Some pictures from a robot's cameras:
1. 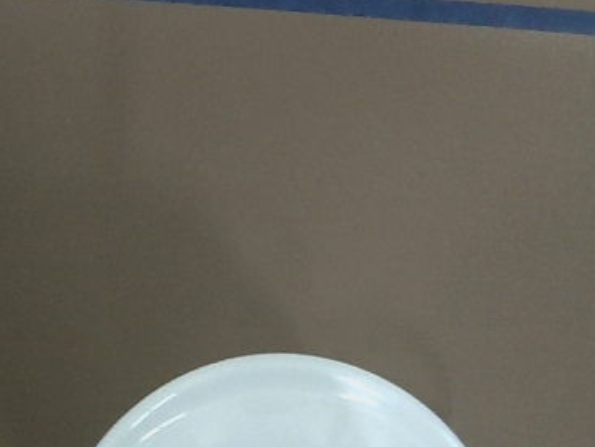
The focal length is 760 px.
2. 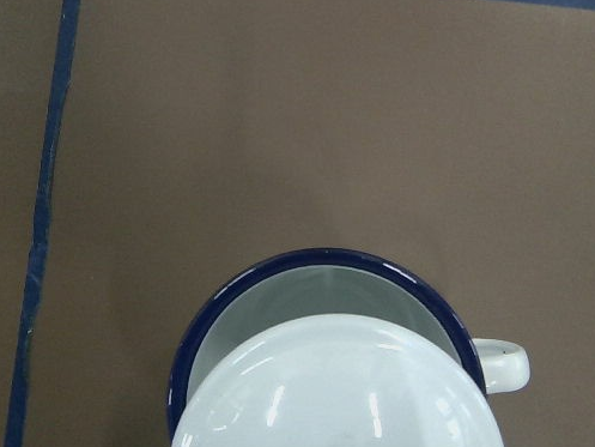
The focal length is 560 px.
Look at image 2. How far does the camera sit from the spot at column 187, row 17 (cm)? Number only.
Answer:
30.2
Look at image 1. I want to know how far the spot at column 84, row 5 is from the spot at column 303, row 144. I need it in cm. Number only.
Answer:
10.6
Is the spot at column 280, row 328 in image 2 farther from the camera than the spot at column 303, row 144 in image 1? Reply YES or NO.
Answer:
NO
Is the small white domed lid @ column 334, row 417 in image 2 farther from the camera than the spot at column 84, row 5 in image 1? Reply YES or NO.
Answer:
NO
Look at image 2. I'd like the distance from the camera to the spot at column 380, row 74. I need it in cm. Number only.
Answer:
29.7
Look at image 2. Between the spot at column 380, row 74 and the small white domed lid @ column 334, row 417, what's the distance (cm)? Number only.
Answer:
19.4
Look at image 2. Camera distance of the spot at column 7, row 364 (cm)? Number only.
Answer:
29.7
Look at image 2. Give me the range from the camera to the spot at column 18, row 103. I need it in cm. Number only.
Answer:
30.4
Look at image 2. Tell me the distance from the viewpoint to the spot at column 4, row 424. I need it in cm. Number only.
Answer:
29.6
